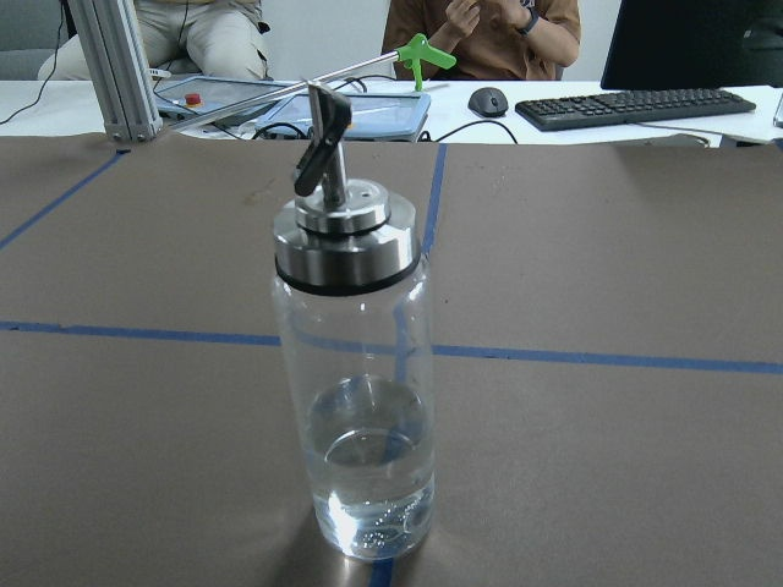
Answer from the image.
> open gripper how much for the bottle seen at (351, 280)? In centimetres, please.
5.6 cm.
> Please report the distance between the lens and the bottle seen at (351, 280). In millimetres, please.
183 mm.
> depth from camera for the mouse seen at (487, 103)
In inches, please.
43.9 in.
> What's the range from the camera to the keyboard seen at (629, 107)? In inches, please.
42.5 in.
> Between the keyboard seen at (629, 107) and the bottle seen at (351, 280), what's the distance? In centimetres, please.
106.9 cm.
